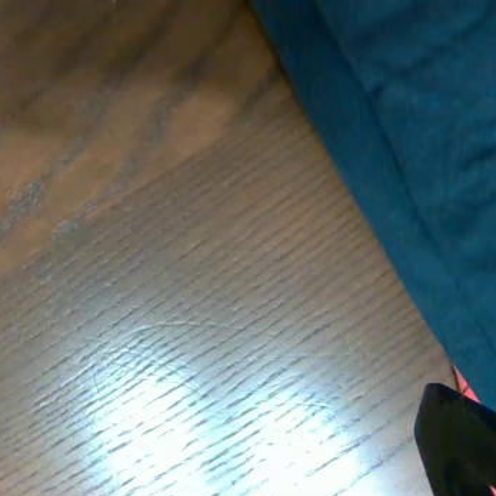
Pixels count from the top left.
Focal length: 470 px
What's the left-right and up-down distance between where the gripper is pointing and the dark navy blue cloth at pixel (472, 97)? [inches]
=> Right by 3.9in and up by 2.1in
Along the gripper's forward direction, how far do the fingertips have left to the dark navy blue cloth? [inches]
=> 3.8in
